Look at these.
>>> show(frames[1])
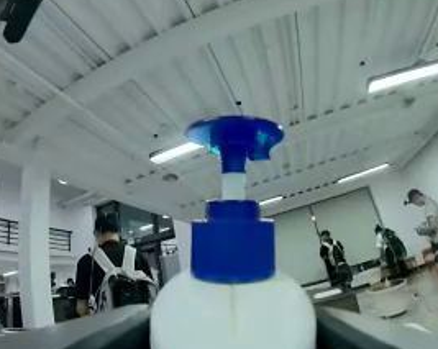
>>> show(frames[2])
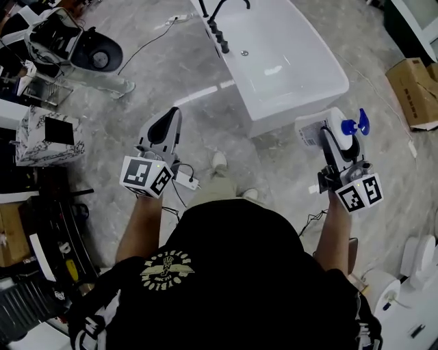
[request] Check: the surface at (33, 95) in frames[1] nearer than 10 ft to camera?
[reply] yes
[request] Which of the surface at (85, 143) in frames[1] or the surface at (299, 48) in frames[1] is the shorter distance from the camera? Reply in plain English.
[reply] The surface at (299, 48) in frames[1] is in front.
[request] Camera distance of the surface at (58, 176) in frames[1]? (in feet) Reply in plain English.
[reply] Somewhere near 9.1 ft.
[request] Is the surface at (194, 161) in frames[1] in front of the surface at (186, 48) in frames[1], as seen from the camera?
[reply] no
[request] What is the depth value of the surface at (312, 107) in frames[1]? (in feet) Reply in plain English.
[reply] 9.6 ft from the camera.
